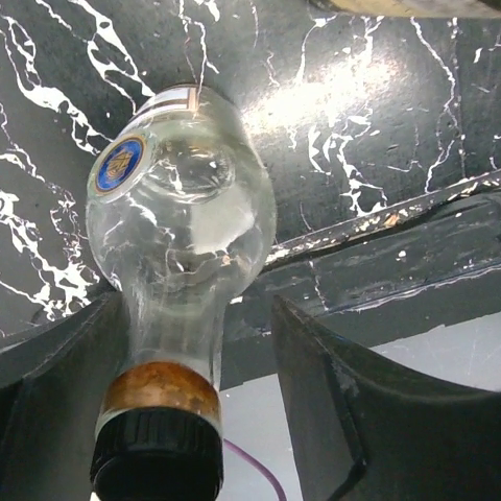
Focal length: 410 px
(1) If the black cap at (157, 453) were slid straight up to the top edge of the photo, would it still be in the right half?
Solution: No.
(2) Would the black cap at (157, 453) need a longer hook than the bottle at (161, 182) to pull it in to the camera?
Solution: No.
